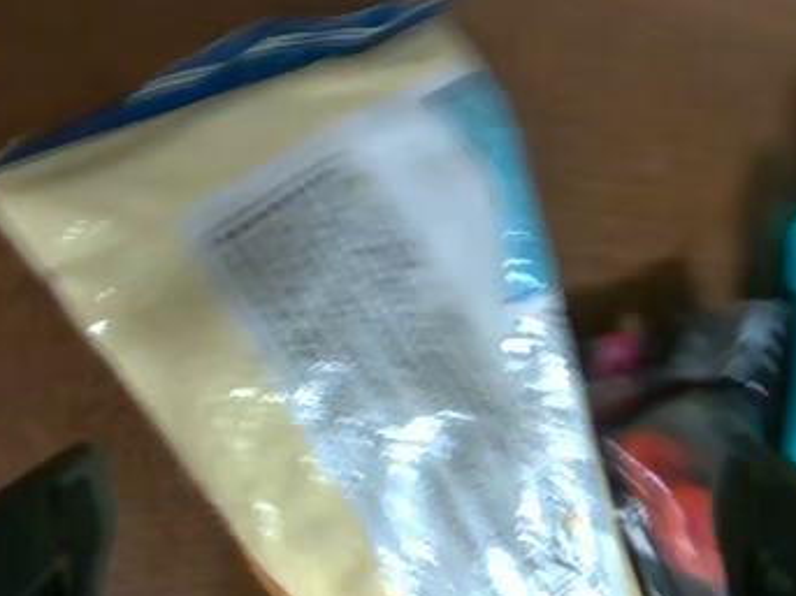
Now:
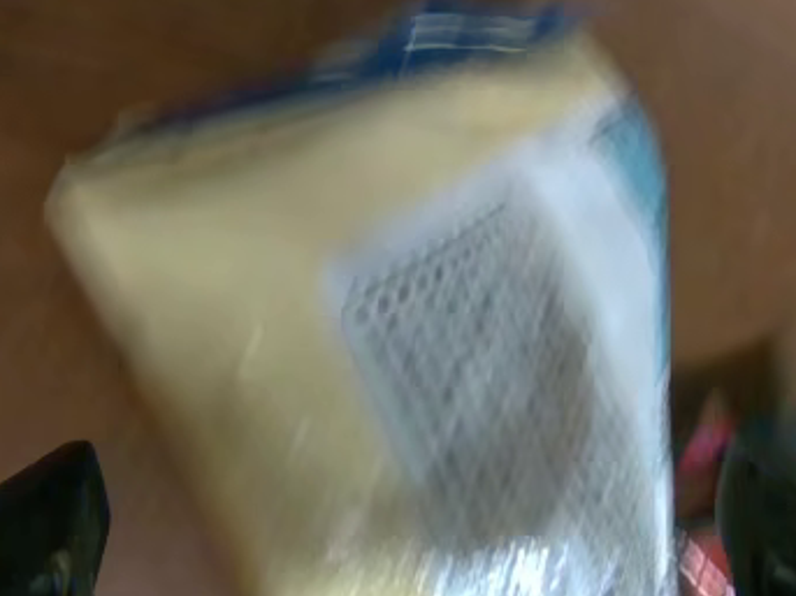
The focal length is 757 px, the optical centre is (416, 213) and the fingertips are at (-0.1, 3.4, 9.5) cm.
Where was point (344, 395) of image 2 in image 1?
[217, 316]
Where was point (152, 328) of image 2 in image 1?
[62, 276]
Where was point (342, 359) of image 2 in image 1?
[211, 289]
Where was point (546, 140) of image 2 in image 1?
[378, 110]
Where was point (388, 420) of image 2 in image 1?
[263, 333]
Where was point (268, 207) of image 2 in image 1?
[133, 181]
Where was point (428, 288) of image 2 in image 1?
[277, 232]
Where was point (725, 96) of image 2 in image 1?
[597, 53]
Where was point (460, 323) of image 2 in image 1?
[308, 257]
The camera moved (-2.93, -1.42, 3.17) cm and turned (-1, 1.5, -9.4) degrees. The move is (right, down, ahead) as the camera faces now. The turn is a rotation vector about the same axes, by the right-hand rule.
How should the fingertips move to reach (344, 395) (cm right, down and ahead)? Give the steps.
Match in image 1: (217, 316)
Lens distortion: small
Without the rotation = (217, 316) rotated by (1, -1.5, 9.4) degrees = (183, 268)
Shift in x = 183 - 344 = -161 px
Pixels from centre = 183 - 416 = -233 px
Depth = (focal length · move right - pixels from centre · move ahead) / shift = (757 · (-2.93) - (-233) · 3.17) / (-161) = (-2218.01 - (-738.61)) / (-161) = -1479.4 / (-161) = 9.2 cm
Right of the camera = (x - centre x) · depth / focal length = (344 - 416) · 9.2 / 757 = -0.9 cm
Down from the camera = (y - centre y) · depth / focal length = (395 - 213) · 9.2 / 757 = 2.2 cm
From the fingertips = (right, down, depth) - fingertips = (-0.9, 2.2, 9.2) - (-0.1, 3.4, 9.5) = (-0.8, -1.2, -0.3) cm
Would the fingertips close on that exact spot? maybe
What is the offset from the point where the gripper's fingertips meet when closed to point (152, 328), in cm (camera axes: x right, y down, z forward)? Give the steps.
Match in image 1: (62, 276)
Lens distortion: small
Without the rotation = (62, 276) rotated by (1, -1.5, 9.4) degrees = (33, 203)
Shift in y = 203 - 328 = -125 px
Pixels from centre = 203 - 213 = -10 px
Depth = (focal length · move down - pixels from centre · move ahead) / shift = (757 · (-1.42) - (-10) · 3.17) / (-125) = (-1074.94 - (-31.7)) / (-125) = -1043.24 / (-125) = 8.3 cm
Right of the camera = (x - centre x) · depth / focal length = (152 - 416) · 8.3 / 757 = -2.9 cm
Down from the camera = (y - centre y) · depth / focal length = (328 - 213) · 8.3 / 757 = 1.3 cm
From the fingertips = (right, down, depth) - fingertips = (-2.9, 1.3, 8.3) - (-0.1, 3.4, 9.5) = (-2.8, -2.1, -1.2) cm
Would the fingertips close on that exact spot? no
